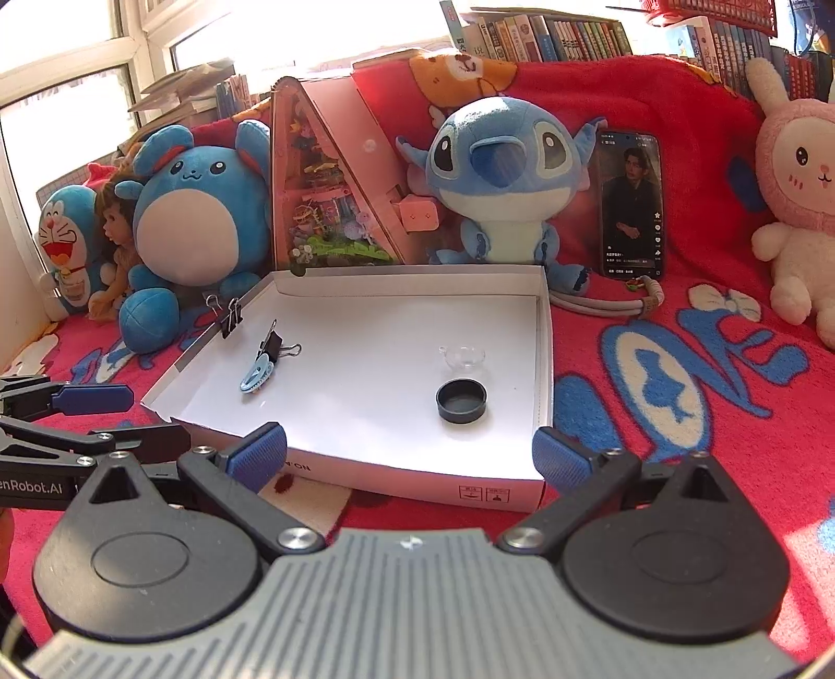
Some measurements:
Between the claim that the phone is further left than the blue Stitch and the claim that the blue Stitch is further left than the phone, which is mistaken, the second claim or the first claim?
The first claim
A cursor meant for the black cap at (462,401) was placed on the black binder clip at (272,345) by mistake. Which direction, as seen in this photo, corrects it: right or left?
Right
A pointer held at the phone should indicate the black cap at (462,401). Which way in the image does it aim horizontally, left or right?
Left
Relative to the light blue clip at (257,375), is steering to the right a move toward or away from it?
Away from
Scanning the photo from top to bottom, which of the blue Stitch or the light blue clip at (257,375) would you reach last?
The light blue clip
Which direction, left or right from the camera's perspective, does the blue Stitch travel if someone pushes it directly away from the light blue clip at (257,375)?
Right
